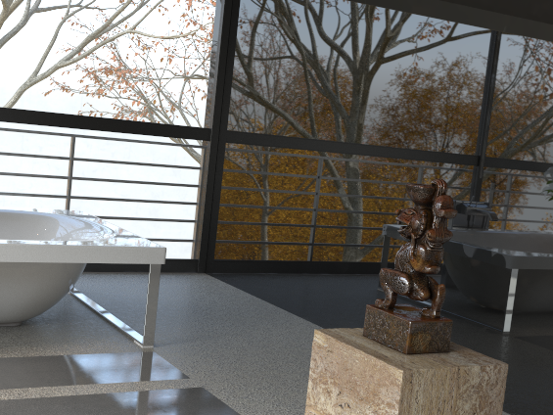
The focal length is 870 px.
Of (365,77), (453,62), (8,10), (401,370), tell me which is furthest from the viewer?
(8,10)

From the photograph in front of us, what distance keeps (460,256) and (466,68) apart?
2.97ft

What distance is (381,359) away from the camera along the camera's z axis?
1.78 meters

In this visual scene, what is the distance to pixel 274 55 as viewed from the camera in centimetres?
576

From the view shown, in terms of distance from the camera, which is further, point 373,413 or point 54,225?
point 54,225

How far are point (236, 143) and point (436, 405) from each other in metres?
4.53

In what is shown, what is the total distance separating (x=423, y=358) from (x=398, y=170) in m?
2.82

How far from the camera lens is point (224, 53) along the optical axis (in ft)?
20.8

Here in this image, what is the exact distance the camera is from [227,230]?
6.23m

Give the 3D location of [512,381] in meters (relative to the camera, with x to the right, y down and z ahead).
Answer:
(1.04, 0.77, 3.83)

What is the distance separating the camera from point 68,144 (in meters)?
7.55

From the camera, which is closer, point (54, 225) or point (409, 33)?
point (409, 33)

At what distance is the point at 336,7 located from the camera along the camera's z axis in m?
5.16

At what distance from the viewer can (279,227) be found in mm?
5607

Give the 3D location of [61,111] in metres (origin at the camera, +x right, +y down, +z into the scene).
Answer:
(-1.85, -0.83, 7.46)

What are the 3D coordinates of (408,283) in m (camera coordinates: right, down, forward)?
(0.29, 0.17, 1.90)

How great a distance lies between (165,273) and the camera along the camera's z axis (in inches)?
249

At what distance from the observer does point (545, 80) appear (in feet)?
12.3

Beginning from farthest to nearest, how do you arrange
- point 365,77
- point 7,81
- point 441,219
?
1. point 7,81
2. point 365,77
3. point 441,219

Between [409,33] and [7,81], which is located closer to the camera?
[409,33]

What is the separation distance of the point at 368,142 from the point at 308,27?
101 centimetres

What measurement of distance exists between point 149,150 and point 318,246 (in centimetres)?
327

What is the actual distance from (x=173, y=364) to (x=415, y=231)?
2.38 m
